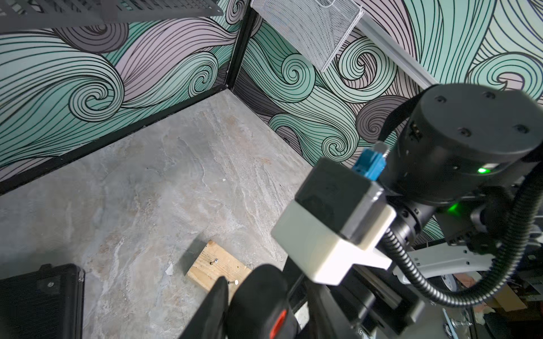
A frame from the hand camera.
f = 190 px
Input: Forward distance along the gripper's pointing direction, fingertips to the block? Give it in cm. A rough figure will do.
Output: 20 cm
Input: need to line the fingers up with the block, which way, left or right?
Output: left
